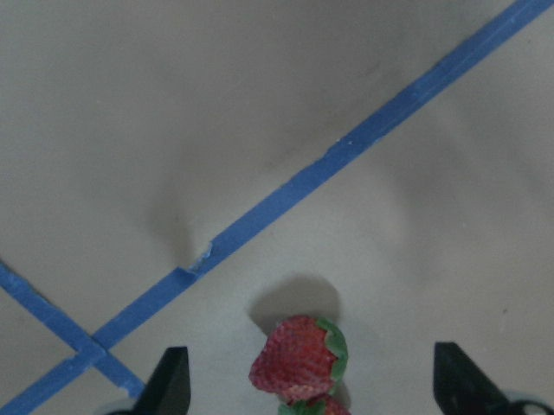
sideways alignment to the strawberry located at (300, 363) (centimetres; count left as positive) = +0.4
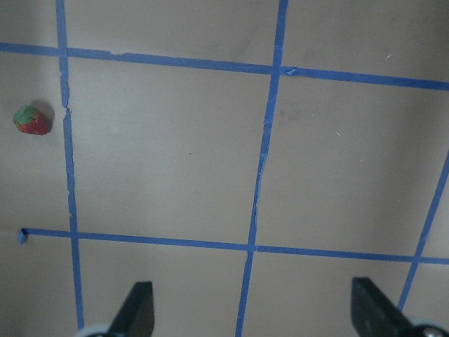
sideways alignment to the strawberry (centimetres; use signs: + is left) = +23.3
